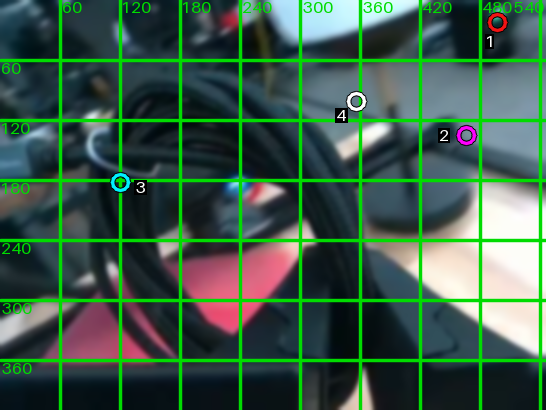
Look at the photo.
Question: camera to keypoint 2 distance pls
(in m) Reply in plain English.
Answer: Keypoint 2 sits about 2.62 metres away.

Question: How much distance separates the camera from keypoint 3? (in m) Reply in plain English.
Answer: It's 0.13 metres away.

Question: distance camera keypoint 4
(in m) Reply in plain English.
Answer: Its depth is about 3.91 metres.

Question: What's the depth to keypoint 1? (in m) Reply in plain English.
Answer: Approximately 3.44 metres.

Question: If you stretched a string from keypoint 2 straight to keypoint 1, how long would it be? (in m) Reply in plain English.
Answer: roughly 1.48 metres

